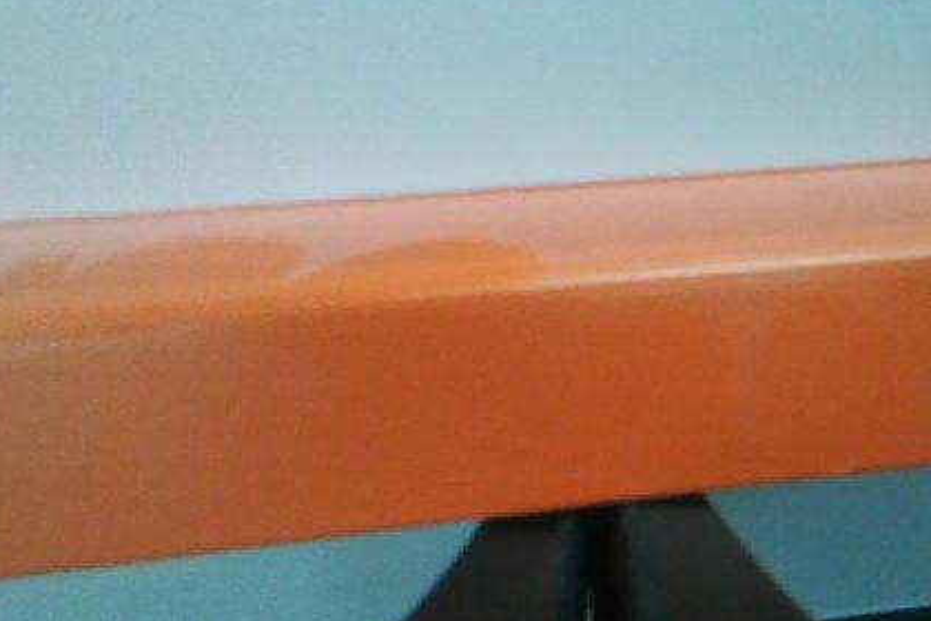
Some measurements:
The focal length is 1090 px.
Is the orange bar at pixel (x=615, y=389) less than 80 mm from the gripper's fingertips?
[1] No [2] Yes
2
